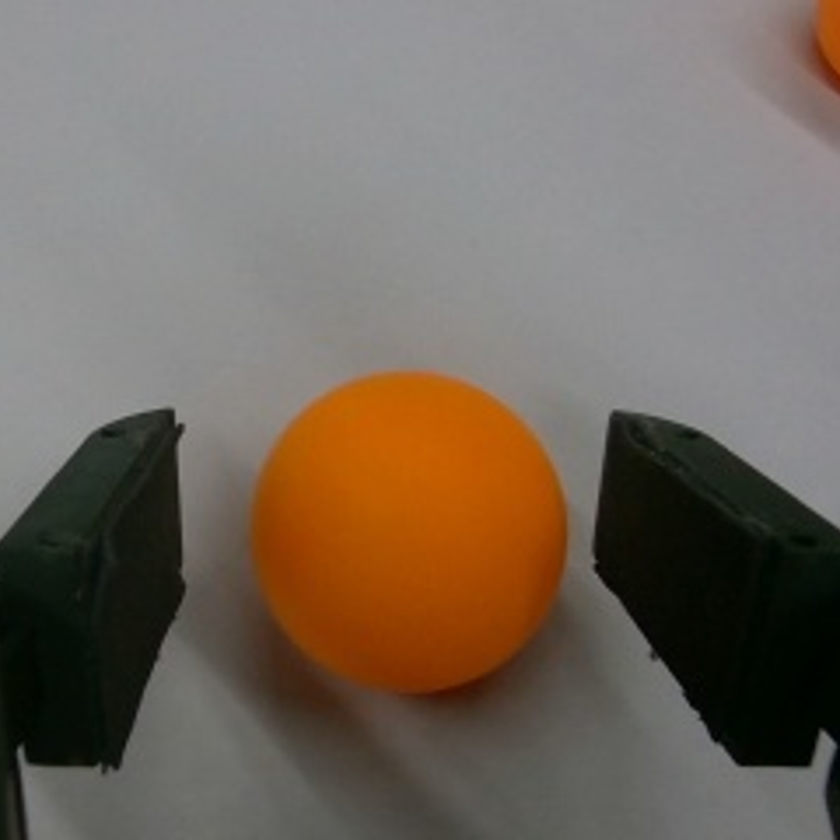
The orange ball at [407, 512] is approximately 3.7 centimeters in width.
